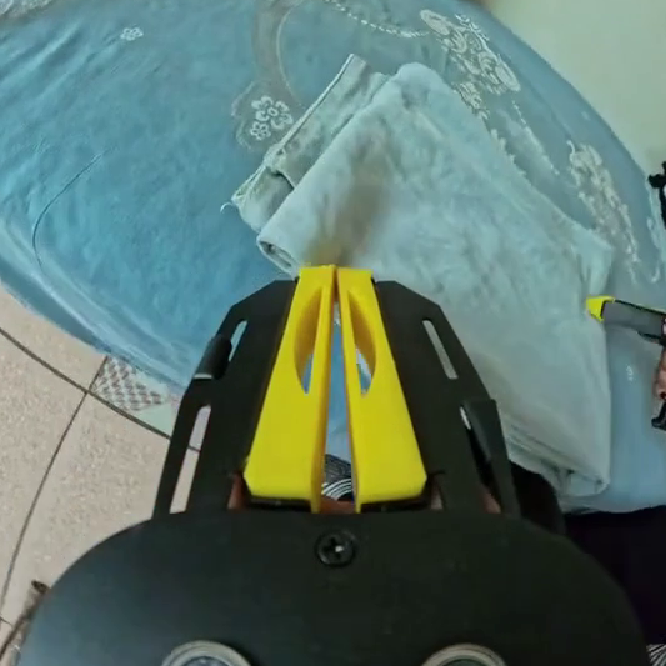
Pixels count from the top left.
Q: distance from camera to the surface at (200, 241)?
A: 22.7 centimeters
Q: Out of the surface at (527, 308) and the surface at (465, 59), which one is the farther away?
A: The surface at (465, 59)
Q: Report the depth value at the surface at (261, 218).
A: 21.7 centimeters
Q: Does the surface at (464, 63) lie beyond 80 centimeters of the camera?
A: No
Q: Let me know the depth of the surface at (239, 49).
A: 27.9 centimeters
